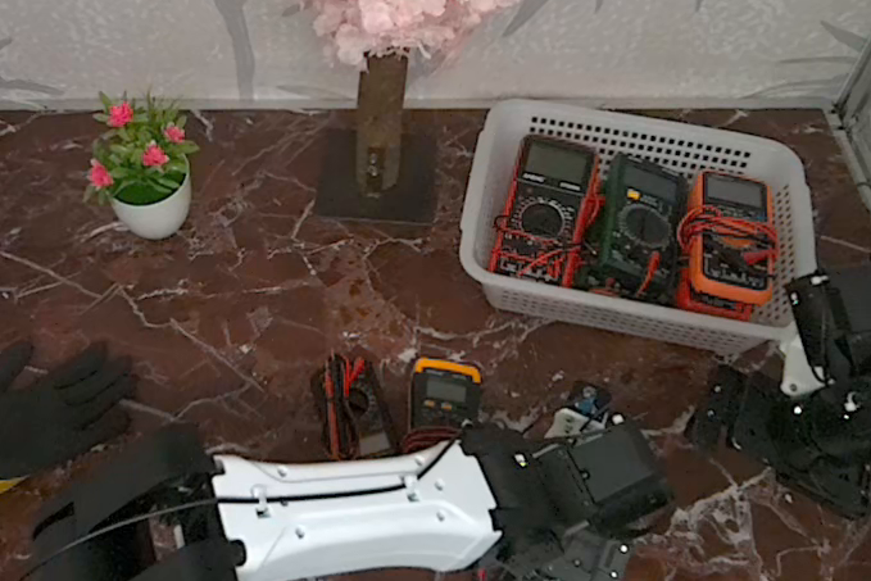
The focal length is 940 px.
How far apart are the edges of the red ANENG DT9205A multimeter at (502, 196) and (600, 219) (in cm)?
10.7
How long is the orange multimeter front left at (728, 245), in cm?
16.9
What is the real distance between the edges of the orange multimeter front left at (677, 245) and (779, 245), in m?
0.10
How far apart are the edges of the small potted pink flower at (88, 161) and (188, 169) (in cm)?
10.5
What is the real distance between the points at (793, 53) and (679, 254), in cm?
38.4
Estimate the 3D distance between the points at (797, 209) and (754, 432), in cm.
37.9
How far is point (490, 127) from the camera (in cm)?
107.2
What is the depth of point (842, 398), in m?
0.58
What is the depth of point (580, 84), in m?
1.25
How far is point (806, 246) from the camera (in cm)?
97.8
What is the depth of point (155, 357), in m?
1.01
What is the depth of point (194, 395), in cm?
98.1
